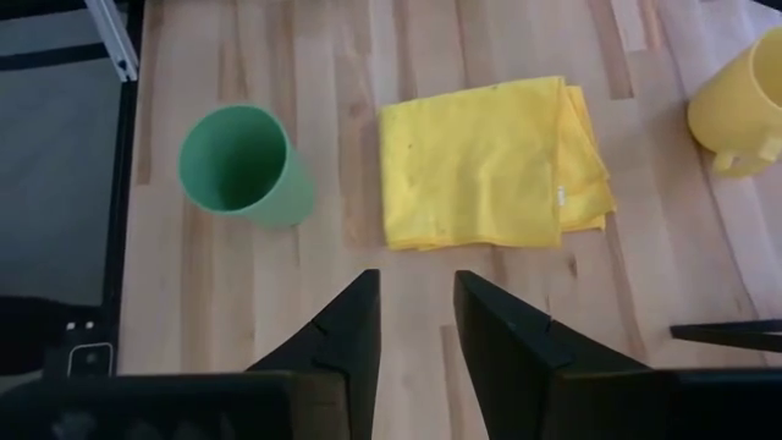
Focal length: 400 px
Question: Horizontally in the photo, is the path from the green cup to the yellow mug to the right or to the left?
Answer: Right

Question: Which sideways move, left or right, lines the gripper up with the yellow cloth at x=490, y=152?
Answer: Right

